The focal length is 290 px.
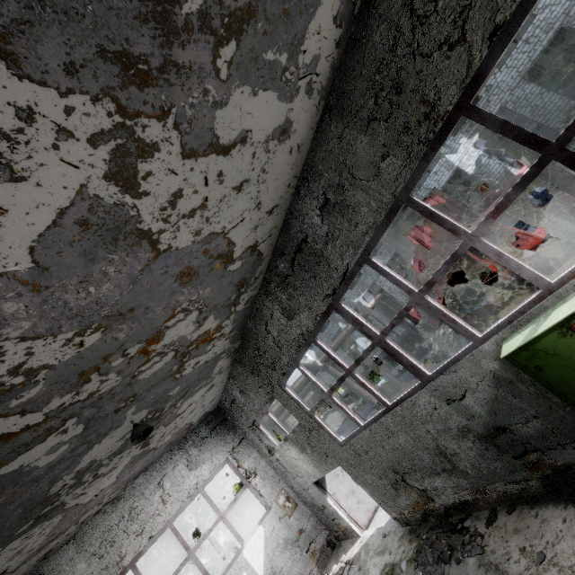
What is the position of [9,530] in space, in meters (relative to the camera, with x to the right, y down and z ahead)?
(-5.52, 4.82, 5.71)

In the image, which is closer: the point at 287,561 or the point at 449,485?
the point at 449,485

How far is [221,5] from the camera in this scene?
8.48 feet

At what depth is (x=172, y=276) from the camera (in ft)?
14.8

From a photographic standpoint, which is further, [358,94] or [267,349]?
[267,349]

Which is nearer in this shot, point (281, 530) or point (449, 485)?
point (449, 485)

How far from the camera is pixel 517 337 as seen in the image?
4156mm

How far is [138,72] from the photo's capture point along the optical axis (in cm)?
243

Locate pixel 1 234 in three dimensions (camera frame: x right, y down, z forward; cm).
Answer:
(-240, -45, 242)

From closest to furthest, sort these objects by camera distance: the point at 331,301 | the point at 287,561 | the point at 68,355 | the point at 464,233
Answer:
1. the point at 68,355
2. the point at 464,233
3. the point at 331,301
4. the point at 287,561

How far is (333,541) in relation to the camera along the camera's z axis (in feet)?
35.6

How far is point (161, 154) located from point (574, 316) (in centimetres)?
511

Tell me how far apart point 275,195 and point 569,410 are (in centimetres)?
577

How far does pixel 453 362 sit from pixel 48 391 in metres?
6.44

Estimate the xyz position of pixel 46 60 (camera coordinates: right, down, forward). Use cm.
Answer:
(-165, -156, 197)

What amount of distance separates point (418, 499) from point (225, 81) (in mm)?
9417

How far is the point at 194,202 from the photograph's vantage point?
12.7 feet

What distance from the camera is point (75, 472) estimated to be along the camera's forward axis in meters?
6.30

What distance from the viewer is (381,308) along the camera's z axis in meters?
24.7

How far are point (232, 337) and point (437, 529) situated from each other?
22.1 feet

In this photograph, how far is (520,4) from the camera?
3.06m

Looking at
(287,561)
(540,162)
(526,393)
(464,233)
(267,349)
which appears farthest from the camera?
(287,561)

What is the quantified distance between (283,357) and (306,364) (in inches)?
355
